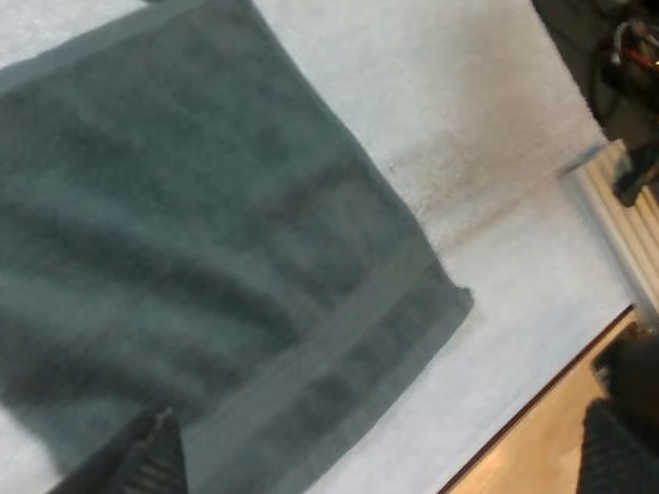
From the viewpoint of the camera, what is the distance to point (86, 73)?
1.406 feet

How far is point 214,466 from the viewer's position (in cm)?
40.6

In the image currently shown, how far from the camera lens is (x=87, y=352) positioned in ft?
1.27

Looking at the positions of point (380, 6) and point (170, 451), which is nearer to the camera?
point (170, 451)

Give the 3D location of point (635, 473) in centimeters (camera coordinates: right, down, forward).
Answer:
(3.5, 2.6, 8.6)

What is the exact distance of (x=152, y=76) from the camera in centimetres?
45.0

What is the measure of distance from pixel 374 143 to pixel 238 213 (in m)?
0.12

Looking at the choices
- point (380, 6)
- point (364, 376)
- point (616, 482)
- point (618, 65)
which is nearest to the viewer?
point (616, 482)

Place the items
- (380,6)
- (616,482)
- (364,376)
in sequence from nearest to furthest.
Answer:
(616,482)
(364,376)
(380,6)

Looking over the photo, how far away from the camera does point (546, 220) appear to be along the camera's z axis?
1.997ft

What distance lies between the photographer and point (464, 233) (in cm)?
55.4

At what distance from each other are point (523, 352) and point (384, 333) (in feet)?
0.41

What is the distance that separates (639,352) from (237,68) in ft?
1.20

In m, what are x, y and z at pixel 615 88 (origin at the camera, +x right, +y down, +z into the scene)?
(0.426, -0.236, 1.140)

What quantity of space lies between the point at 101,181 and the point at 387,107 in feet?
0.72

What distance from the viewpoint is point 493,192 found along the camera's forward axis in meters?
0.58

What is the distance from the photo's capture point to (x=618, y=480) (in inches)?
3.54

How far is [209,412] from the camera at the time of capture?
16.23 inches

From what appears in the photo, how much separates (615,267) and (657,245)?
46 millimetres

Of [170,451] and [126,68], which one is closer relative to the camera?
[170,451]

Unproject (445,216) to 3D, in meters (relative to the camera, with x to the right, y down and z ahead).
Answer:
(0.084, -0.022, 0.550)

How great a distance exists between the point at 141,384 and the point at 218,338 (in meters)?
0.05

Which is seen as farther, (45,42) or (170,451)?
(45,42)
